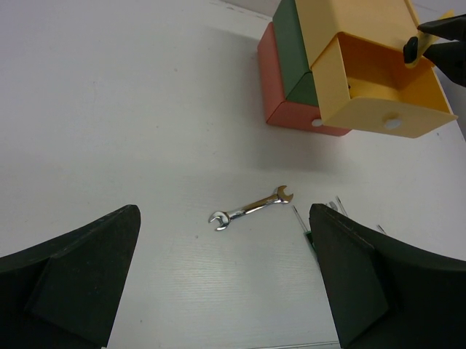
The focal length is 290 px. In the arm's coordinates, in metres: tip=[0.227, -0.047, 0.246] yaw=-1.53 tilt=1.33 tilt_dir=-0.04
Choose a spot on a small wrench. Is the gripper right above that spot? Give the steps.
Small wrench: at (279, 198)
Spot straight below the gripper: (165, 268)
Gap right in the image ≈ 0.174 m
Gap up in the image ≈ 0.120 m
Image right, in the arm's axes = (cos(yaw), sin(yaw)) = (cos(-1.53), sin(-1.53)) = (0.041, -0.999)
Image up, in the arm's axes = (-sin(yaw), cos(yaw)) = (0.999, 0.041)
Move = gap right × image right + gap up × image up = 0.174 × (0.041, -0.999) + 0.120 × (0.999, 0.041) = (0.127, -0.169) m
New position = tip + move = (0.227, -0.047) + (0.127, -0.169) = (0.354, -0.216) m
Length of the move = √(0.127² + (-0.169)²) = 0.211 m
Lined up (within 0.02 m)? 0.211 ≥ 0.02, so no
